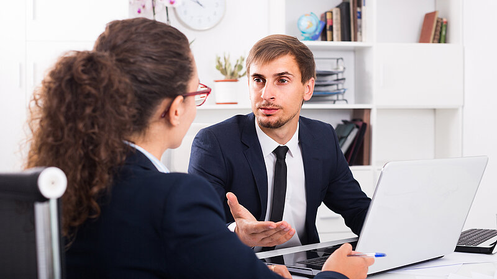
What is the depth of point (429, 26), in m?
3.234
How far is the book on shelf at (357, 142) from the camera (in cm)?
307.0
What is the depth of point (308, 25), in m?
3.033
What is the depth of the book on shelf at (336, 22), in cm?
307.2
